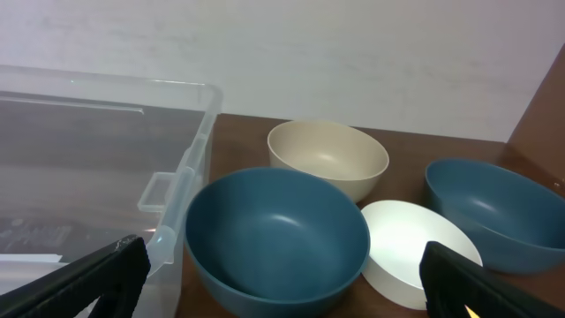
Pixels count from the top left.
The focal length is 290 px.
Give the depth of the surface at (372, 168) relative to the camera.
Looks like 40.3 cm.
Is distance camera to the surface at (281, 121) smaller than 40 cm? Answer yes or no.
no
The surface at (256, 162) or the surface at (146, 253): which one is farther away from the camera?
The surface at (256, 162).
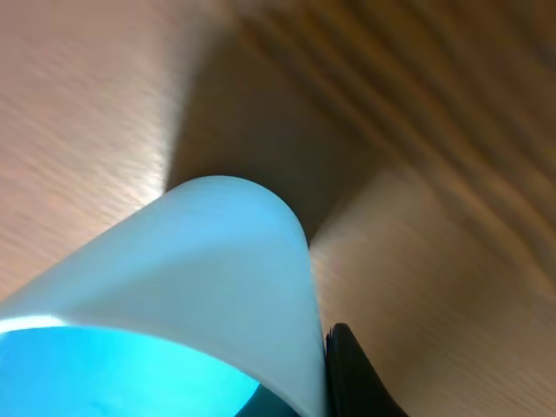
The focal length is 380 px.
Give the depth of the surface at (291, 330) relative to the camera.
Looks like 7.3 cm.
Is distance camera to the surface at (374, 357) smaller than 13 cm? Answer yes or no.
no
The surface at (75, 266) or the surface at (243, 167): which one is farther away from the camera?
The surface at (243, 167).
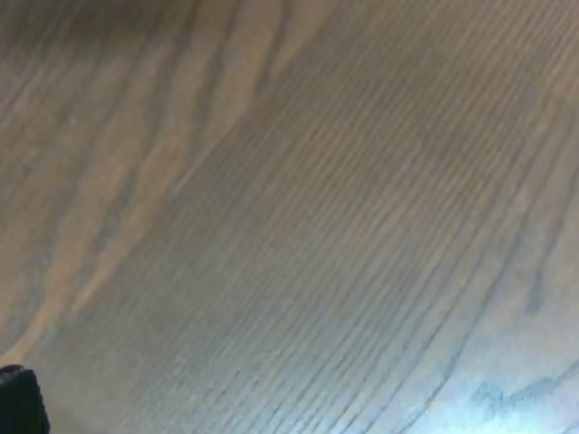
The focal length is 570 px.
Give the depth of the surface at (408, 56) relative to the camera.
Looks like 28.6 cm.
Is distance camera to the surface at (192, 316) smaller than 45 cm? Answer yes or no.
yes
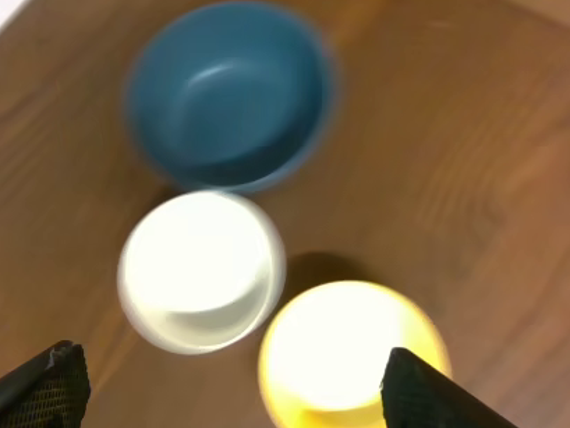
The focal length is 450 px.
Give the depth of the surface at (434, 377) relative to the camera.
Looks like 8.0 cm.
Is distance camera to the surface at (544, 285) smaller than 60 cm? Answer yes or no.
yes
